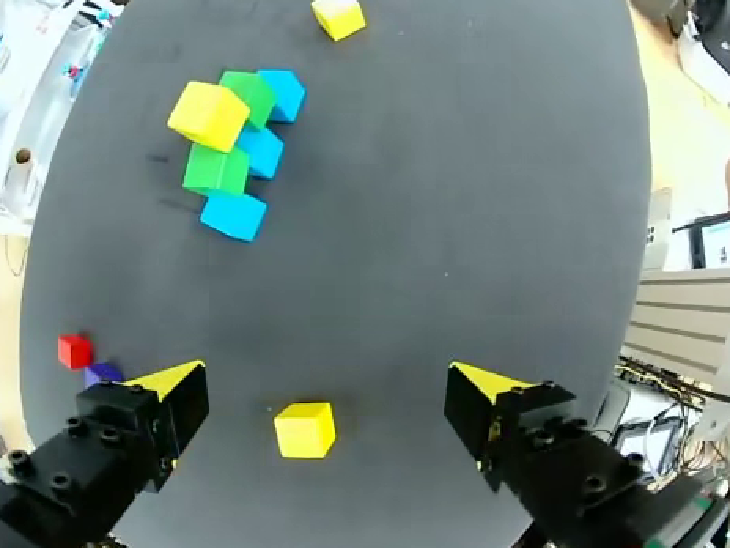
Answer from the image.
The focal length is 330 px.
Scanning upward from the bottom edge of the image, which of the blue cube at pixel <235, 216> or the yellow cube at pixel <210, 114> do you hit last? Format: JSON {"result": "the yellow cube"}
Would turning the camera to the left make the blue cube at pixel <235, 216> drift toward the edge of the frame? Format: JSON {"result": "no"}
